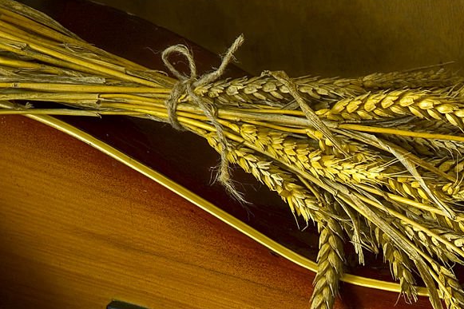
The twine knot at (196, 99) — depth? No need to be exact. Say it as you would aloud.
sixty-seven centimetres
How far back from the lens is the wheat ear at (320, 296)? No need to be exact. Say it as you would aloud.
sixty-seven centimetres
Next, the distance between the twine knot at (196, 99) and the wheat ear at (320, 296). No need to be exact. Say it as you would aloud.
fourteen centimetres
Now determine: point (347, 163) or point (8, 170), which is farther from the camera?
point (8, 170)
